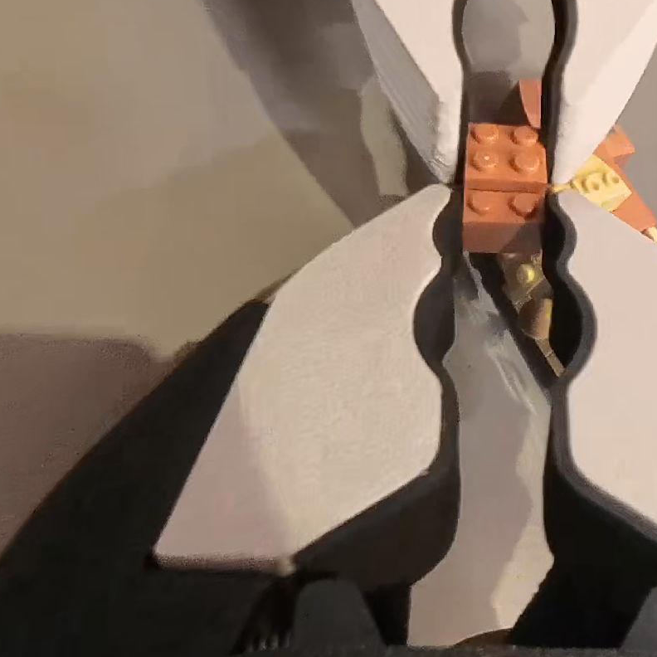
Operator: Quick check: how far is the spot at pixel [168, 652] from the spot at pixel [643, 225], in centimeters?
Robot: Roughly 15.1 centimeters.
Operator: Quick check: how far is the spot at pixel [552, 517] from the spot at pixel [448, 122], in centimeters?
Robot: Roughly 7.8 centimeters.
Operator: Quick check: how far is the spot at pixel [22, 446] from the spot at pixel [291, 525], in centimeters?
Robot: Roughly 10.4 centimeters.
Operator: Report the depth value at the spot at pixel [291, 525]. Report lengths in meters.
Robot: It's roughly 0.072 meters from the lens.
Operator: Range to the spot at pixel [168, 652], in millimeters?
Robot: Depth: 66 millimeters.
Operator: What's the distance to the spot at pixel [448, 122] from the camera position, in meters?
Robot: Looks like 0.123 meters.
